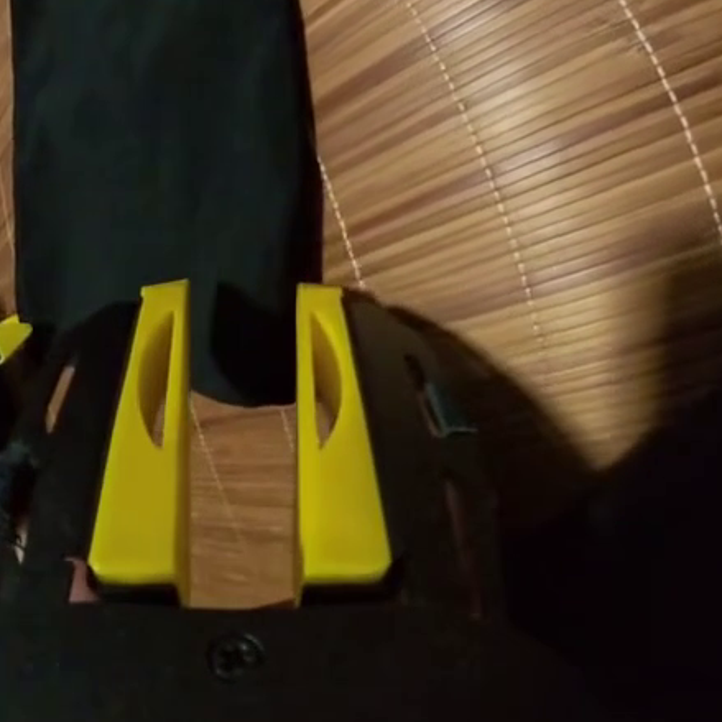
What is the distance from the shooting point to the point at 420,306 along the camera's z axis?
189 mm

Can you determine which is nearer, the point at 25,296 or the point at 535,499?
the point at 535,499

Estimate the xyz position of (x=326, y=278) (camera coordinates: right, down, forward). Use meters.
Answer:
(-0.015, -0.037, 0.206)

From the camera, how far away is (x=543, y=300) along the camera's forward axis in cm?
16.6

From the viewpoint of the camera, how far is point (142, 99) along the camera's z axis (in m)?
0.22

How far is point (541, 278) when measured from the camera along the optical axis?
16.4 centimetres

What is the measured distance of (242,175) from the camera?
0.21 metres

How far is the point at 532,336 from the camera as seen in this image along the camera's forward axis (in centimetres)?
17.1

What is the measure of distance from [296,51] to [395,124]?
0.06m

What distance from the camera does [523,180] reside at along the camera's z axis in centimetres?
15.8

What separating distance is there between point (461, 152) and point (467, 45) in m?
0.04

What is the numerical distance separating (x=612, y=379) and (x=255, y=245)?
163mm

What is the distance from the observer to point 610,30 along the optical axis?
0.13m

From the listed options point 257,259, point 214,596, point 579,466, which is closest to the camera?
point 579,466

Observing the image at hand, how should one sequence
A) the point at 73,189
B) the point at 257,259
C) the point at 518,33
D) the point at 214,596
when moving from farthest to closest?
the point at 214,596, the point at 73,189, the point at 257,259, the point at 518,33

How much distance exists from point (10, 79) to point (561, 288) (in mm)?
527

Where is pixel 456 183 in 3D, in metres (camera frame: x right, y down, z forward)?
(0.039, -0.066, 0.169)

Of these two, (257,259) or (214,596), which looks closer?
(257,259)

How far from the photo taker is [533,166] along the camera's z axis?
0.507ft

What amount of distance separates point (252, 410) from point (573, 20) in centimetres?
23.4

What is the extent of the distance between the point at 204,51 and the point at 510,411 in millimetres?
227

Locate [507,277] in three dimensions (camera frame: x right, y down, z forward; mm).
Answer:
(56, -30, 170)

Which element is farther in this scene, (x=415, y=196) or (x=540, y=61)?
(x=415, y=196)
